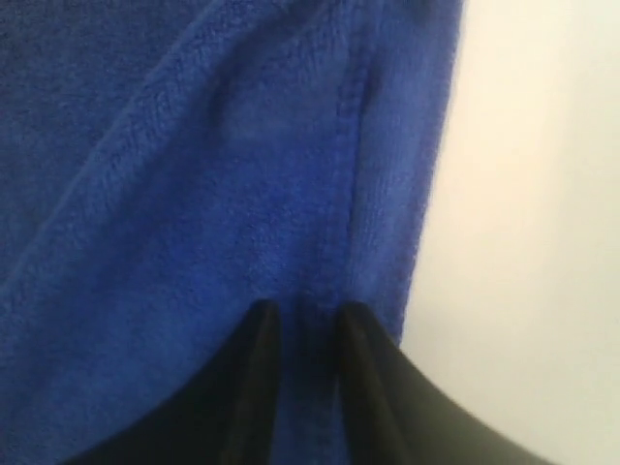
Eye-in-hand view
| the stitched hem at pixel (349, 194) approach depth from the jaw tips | 0.5 inches. |
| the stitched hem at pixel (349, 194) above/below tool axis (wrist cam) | Up by 1.3 inches. |
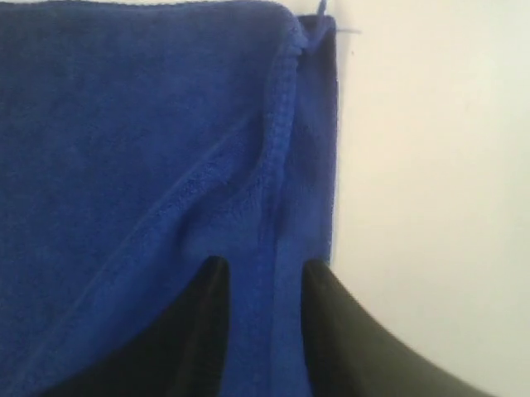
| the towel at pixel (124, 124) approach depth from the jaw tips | 3.1 inches. |
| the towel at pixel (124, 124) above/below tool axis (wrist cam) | Up by 1.3 inches. |
